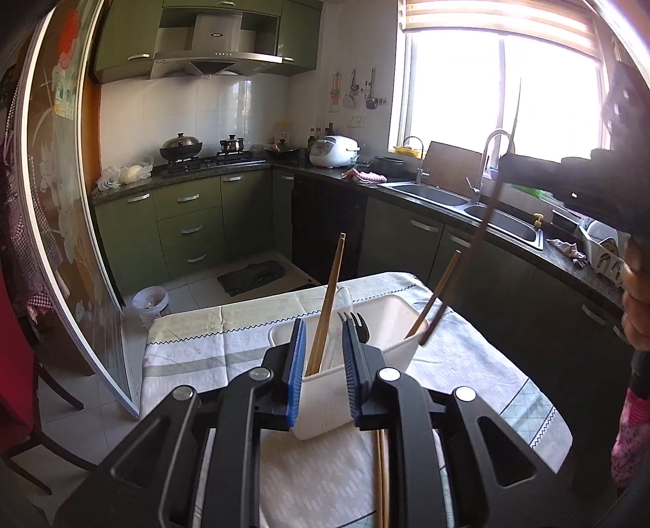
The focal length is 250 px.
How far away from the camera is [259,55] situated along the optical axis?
1246 millimetres

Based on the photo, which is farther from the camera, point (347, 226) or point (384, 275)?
point (347, 226)

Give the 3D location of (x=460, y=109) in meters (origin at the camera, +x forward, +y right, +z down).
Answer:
(1.164, 0.857, -0.984)

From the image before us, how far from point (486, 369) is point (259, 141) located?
2.320 m

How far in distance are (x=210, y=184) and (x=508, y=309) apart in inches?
68.20

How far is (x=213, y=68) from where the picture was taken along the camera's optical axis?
1.253 meters

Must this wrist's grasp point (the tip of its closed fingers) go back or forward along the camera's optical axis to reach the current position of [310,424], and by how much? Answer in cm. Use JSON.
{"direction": "forward", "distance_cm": 9.5}

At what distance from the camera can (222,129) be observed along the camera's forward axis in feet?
5.788

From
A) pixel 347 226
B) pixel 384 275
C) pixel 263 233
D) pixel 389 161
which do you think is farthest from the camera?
pixel 263 233

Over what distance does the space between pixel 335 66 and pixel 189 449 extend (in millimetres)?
2274

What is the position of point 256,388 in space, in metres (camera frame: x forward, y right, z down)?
(0.072, -0.022, 0.039)

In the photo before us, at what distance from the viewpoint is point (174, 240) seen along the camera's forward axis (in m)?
1.437

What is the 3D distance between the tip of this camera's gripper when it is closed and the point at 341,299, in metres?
0.373

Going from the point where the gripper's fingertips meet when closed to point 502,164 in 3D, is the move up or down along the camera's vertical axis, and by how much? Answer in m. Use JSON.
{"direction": "up", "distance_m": 0.100}

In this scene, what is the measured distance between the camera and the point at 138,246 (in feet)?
4.181

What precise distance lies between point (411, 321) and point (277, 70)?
7.611ft

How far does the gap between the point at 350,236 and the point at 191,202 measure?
3.379ft

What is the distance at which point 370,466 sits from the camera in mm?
223

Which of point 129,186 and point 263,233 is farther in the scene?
point 263,233

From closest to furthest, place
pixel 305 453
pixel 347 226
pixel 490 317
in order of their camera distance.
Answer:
pixel 305 453 < pixel 490 317 < pixel 347 226

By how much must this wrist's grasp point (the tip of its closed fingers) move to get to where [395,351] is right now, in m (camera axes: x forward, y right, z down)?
(0.074, 0.063, 0.040)

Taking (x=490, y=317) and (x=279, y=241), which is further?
(x=279, y=241)

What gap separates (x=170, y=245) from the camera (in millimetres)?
1431

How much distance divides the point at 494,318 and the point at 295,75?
2.436 metres

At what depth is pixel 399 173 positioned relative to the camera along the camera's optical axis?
4.721ft

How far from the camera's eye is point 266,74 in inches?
68.89

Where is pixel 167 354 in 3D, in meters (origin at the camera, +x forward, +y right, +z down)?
(0.338, -0.257, 0.147)
